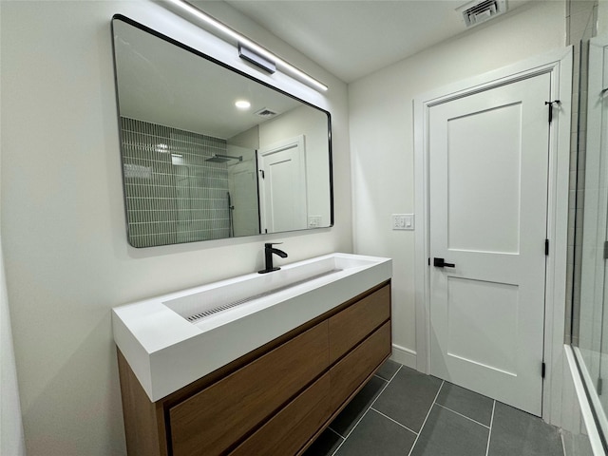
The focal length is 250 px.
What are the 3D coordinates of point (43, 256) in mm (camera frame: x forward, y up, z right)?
(917, -102, -950)

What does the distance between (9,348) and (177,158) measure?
0.91 m

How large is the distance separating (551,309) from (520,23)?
1.73 metres

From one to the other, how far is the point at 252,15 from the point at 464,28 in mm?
1376

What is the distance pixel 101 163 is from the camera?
1036mm

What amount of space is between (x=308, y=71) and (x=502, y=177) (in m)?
1.56

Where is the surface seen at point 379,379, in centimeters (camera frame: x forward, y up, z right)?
(196, -118, 59)

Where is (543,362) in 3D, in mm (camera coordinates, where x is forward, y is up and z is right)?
(1543, -824, 1470)

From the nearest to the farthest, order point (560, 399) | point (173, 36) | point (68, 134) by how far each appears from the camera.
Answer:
1. point (68, 134)
2. point (173, 36)
3. point (560, 399)

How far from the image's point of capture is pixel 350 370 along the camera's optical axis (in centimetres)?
144

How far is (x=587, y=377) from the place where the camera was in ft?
4.12

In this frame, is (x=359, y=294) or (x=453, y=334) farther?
(x=453, y=334)

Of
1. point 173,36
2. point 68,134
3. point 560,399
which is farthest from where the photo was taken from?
point 560,399

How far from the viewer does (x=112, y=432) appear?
1062mm

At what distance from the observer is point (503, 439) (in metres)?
1.41

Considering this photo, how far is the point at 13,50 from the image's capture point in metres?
0.86

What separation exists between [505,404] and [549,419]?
0.21 meters

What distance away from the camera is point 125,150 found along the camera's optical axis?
42.9 inches

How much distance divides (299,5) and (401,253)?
71.7 inches

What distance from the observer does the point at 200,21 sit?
50.8 inches

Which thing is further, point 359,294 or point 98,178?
point 359,294

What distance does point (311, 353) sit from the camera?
1.17 m

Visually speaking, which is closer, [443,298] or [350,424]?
[350,424]
